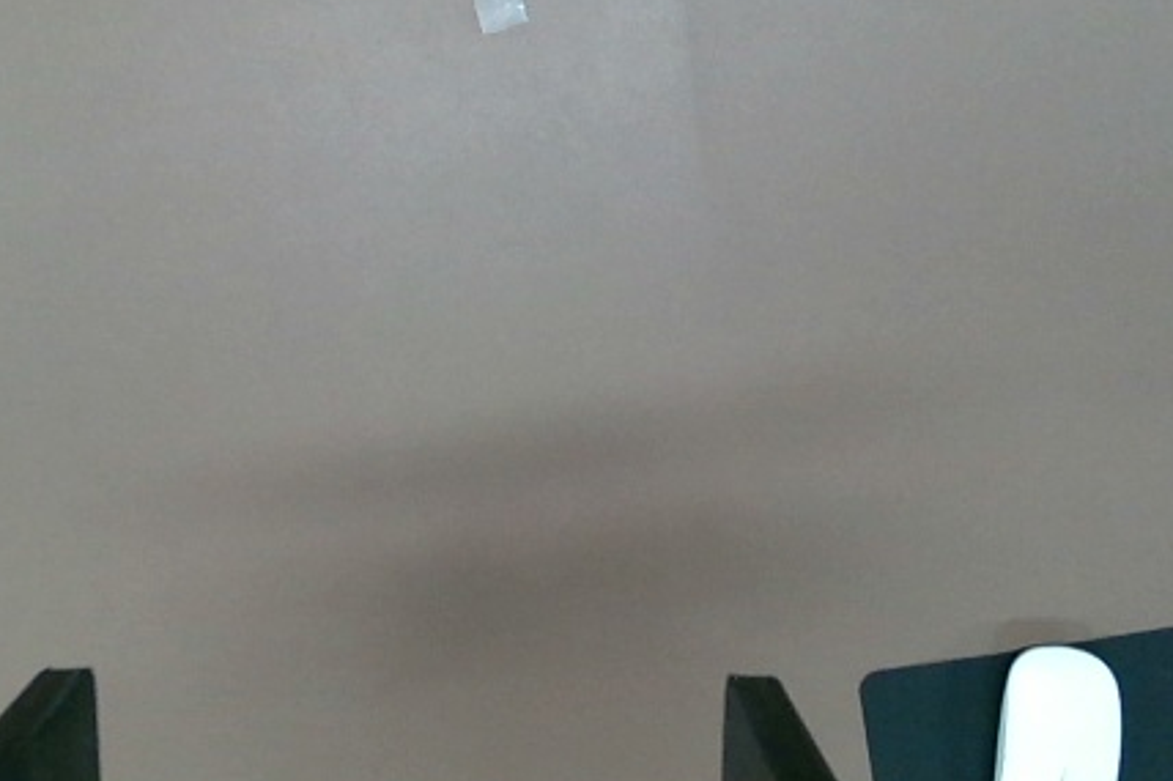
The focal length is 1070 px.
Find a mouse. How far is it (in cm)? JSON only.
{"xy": [1059, 749], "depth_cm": 53.3}
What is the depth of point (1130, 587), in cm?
54.6
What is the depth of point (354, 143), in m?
0.552
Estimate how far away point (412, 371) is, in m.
0.561
